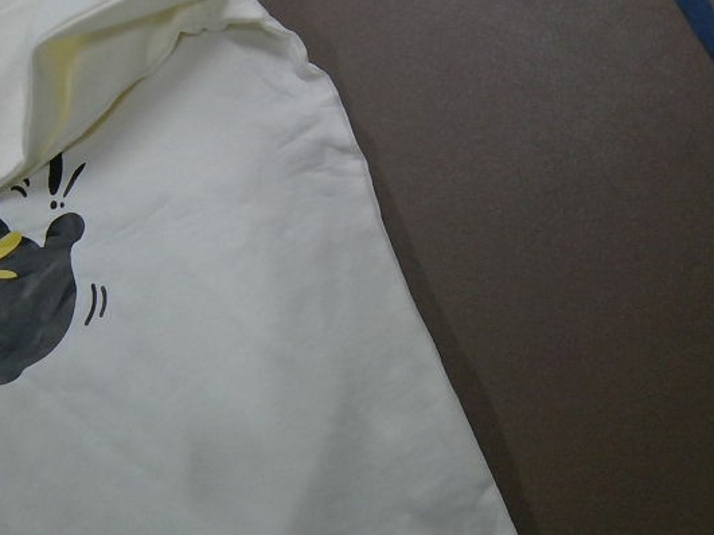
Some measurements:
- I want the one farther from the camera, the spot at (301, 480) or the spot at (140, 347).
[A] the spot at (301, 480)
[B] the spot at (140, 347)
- [B] the spot at (140, 347)
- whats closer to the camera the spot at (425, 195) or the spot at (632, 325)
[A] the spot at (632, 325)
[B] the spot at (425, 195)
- [A] the spot at (632, 325)
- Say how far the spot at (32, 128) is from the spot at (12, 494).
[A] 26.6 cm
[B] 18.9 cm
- [B] 18.9 cm
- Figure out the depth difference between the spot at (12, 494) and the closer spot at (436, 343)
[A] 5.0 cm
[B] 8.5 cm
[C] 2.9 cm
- [A] 5.0 cm
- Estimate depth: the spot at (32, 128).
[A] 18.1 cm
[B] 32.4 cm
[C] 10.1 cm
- [B] 32.4 cm
